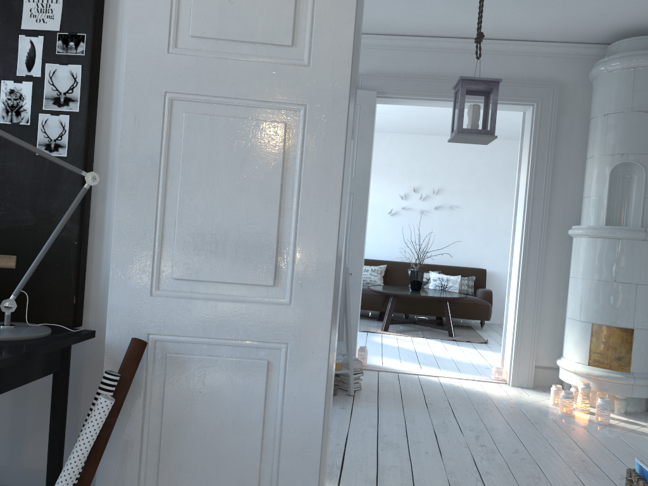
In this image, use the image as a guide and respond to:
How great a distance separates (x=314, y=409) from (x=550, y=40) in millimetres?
3982

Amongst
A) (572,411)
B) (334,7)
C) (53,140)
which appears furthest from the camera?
(572,411)

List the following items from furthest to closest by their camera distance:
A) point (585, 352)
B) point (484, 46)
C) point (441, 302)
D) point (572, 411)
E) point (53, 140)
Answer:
point (441, 302), point (484, 46), point (585, 352), point (572, 411), point (53, 140)

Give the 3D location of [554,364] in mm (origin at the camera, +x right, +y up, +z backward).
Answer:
(1905, -923, -4646)

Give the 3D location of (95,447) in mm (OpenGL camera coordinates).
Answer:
(-628, -535, -1545)

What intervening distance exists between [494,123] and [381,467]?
74.4 inches

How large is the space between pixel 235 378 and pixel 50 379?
26.4 inches

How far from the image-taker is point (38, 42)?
179 centimetres

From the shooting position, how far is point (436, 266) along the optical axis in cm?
842

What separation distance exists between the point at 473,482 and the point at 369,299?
5.14m

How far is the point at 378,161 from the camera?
28.6 ft

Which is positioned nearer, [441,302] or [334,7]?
[334,7]

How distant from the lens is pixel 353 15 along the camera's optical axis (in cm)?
167

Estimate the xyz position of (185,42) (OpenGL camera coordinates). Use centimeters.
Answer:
(-41, 62, -166)

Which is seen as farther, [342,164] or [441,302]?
[441,302]

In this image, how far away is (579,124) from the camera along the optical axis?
4593 mm

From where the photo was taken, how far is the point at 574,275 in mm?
4307

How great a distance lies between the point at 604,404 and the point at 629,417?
1.31 feet

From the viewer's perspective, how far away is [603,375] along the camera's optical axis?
401 centimetres

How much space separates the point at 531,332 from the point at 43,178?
3.93 metres

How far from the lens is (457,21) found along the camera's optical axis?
168 inches

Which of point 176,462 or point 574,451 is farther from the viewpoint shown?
point 574,451

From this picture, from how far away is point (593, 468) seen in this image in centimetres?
295
